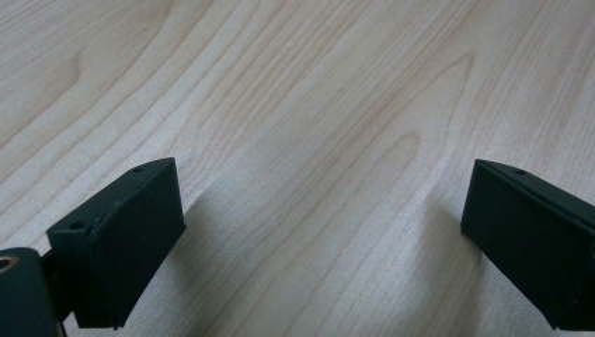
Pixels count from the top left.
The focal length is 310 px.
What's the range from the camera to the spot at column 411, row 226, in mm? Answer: 99 mm, roughly.
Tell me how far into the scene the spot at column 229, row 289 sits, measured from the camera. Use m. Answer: I'd say 0.090 m.
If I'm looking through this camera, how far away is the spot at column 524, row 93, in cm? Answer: Its depth is about 12.1 cm.
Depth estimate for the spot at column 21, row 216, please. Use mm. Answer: It's 99 mm away.
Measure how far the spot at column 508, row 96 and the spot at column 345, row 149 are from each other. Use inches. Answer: Roughly 2.8 in.
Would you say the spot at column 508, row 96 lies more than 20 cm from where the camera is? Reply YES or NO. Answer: NO
